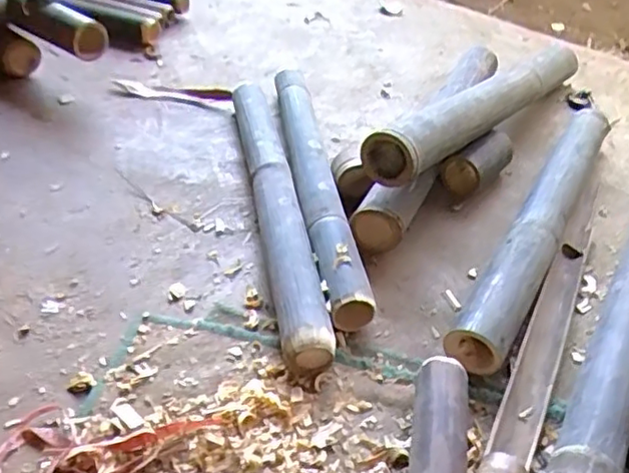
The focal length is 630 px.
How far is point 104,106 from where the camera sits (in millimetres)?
1175

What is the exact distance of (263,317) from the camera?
2.666 ft

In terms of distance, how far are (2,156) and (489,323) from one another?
802 mm

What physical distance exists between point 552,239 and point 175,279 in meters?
0.524

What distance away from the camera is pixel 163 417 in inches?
27.20

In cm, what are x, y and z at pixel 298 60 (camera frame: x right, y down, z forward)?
(-3.3, -37.7, 135.5)

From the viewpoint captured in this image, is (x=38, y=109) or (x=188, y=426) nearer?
(x=188, y=426)

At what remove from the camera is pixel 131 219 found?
0.947 meters

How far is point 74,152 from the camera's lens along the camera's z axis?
108.0 centimetres

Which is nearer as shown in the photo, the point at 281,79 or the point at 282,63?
the point at 281,79

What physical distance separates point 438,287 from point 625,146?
587 mm

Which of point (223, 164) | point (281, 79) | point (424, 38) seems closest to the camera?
point (223, 164)

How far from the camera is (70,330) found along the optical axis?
30.92 inches

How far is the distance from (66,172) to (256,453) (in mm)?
603

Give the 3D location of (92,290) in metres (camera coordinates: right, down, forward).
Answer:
(-0.293, 0.071, 0.833)

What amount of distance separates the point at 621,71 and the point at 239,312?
3.793ft

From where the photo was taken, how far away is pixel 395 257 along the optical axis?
3.051 feet

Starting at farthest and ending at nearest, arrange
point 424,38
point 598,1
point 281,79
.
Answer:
point 598,1
point 424,38
point 281,79

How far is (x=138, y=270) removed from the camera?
2.862 ft

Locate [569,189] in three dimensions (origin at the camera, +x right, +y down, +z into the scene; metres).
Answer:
(0.394, -0.072, 0.976)

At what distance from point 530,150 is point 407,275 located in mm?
429

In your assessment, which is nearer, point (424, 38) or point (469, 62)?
point (469, 62)

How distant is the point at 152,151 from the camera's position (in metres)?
1.094
